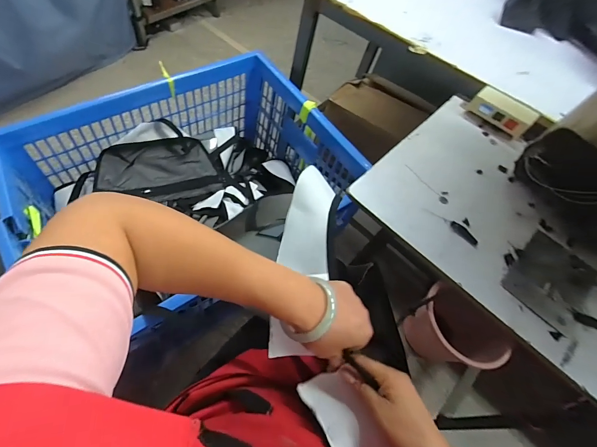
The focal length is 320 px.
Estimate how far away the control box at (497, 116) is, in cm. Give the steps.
Endpoints: (475, 95), (530, 128)
Actual span: about 12.5 cm
Span in pixels = sqrt((530 - 475)^2 + (128 - 95)^2) = 64 px
Distance = focal length * actual span / span in pixels = 320 * 12.5 / 64 = 62.5 cm
